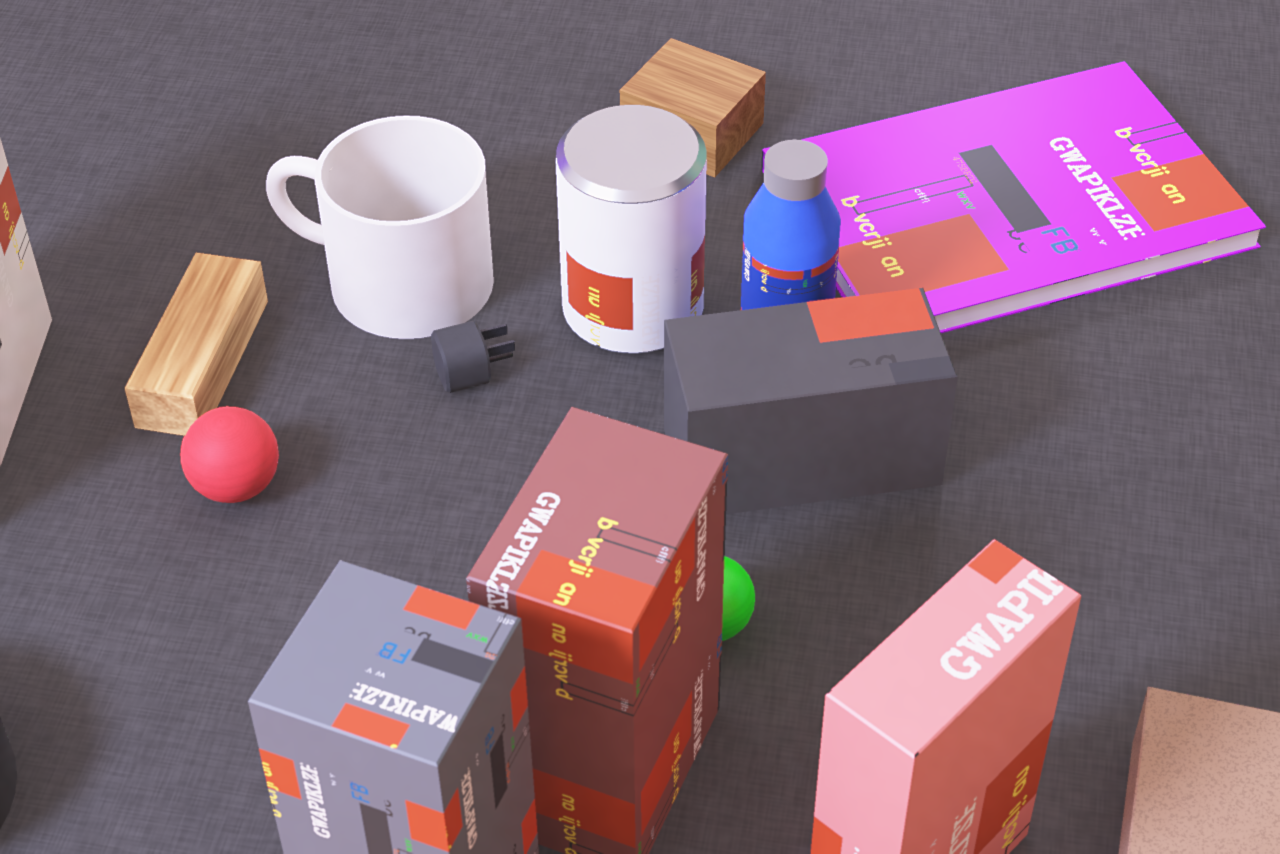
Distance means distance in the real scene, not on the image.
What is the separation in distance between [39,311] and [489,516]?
0.883ft

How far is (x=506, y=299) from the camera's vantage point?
114.0 cm

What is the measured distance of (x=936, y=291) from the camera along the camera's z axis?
1120 millimetres

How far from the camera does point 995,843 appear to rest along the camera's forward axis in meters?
0.880

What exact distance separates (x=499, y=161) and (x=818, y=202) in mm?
254

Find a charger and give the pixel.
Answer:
[467, 354]

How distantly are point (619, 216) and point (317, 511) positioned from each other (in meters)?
0.204

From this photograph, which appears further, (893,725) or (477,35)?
(477,35)

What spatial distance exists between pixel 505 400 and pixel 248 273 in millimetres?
151

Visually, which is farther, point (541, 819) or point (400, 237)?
point (400, 237)

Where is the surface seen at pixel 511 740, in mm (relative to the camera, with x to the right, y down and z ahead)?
(-46, 112, 771)

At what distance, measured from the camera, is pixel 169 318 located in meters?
1.087

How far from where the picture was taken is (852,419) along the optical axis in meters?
1.001

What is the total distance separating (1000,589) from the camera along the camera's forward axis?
0.795 m

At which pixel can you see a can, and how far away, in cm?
[631, 225], 104.2 cm

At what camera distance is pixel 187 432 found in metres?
1.025

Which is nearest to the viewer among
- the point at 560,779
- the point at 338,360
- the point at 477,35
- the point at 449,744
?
the point at 449,744

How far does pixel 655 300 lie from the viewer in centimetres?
108.1

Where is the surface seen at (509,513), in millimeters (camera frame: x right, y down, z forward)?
(-49, 33, 814)
